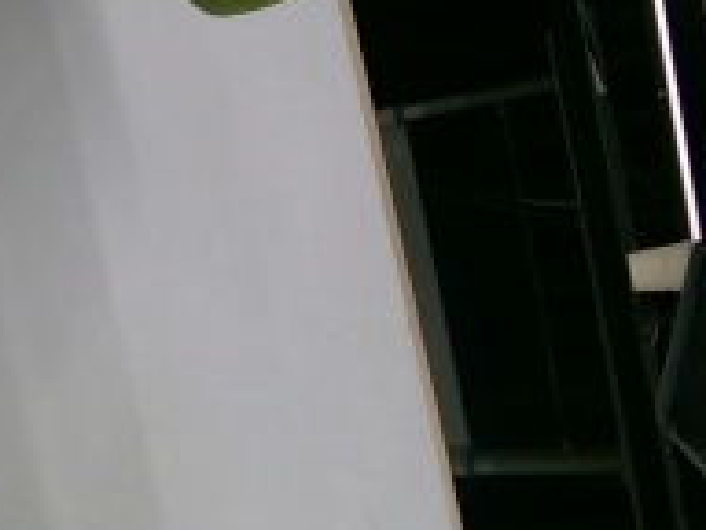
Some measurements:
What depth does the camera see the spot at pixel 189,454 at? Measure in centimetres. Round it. 22
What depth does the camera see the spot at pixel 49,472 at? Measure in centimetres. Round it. 16
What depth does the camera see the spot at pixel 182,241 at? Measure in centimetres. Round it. 23
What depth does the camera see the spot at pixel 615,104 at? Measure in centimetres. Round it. 135
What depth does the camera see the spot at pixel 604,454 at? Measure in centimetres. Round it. 185
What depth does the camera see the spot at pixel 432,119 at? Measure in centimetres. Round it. 165
